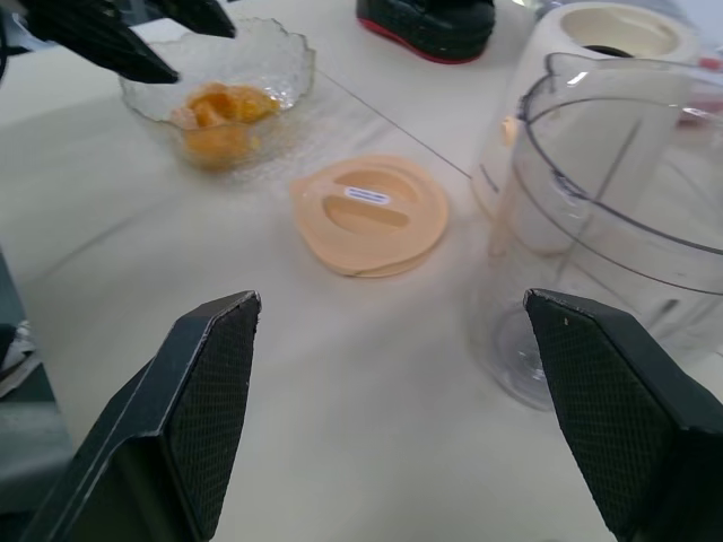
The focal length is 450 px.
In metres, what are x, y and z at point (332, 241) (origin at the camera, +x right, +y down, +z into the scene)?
(-0.020, -0.023, 0.351)

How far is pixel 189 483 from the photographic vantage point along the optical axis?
6.3cm

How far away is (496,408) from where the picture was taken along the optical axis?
287 mm

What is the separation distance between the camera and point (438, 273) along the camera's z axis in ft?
1.18

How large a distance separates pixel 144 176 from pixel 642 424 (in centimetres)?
44.6

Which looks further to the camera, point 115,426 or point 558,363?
point 558,363

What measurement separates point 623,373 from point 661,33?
1.160 ft

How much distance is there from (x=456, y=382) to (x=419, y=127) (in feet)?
0.99

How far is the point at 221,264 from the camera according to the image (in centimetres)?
35.8

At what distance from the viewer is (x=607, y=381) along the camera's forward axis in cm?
7.0

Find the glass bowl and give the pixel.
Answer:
(278,51)

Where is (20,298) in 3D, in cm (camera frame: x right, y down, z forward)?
(-25.5, 2.1, 33.4)

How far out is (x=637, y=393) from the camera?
0.06 m

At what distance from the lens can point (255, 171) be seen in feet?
1.42

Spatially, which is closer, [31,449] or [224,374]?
[224,374]

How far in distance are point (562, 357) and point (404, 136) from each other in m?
0.43

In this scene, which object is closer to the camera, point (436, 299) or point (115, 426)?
point (115, 426)

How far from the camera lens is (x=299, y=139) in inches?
18.42
